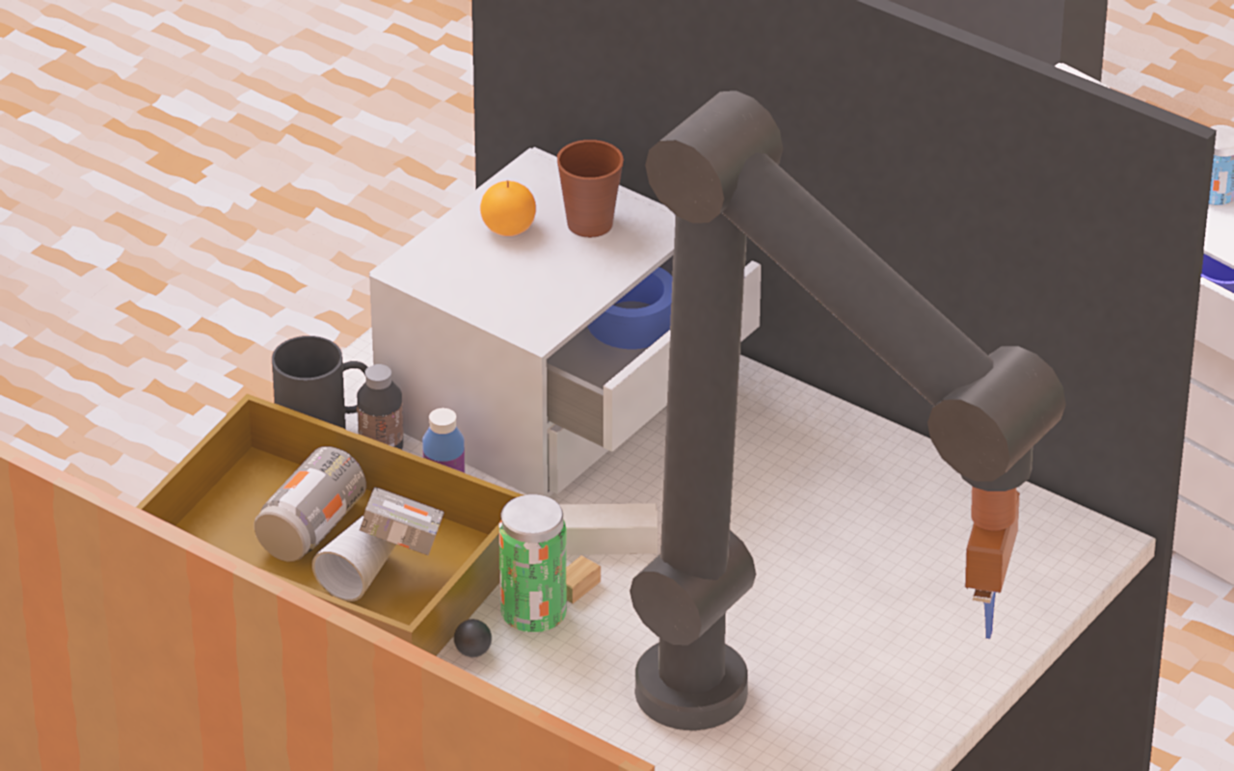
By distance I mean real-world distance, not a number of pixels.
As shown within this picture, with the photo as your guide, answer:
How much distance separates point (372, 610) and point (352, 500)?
0.155 meters

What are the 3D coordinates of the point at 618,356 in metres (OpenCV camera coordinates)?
(0.002, -0.034, 5.302)

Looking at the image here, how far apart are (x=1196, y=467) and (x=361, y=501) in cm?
165.1

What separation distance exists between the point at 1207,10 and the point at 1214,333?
1.540 metres

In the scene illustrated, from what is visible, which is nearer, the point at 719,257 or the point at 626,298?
the point at 719,257

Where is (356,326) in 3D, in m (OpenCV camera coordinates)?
(-0.400, -0.091, 7.021)

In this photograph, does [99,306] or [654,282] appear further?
[99,306]

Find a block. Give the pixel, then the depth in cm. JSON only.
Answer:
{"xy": [581, 578], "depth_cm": 513.4}

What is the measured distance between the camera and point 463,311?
5.204 m

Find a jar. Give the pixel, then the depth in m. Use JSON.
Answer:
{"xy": [533, 564], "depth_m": 5.030}

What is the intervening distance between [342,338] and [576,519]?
186.0 centimetres

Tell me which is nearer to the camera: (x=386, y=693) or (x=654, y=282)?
(x=386, y=693)

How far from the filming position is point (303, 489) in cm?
517.4

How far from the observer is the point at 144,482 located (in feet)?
22.089

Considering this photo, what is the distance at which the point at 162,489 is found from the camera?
5.180 meters

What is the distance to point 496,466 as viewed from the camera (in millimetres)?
5296

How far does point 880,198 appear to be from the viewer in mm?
5217

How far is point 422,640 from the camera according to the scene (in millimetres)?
5025

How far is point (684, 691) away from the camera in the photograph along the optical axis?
16.321 ft
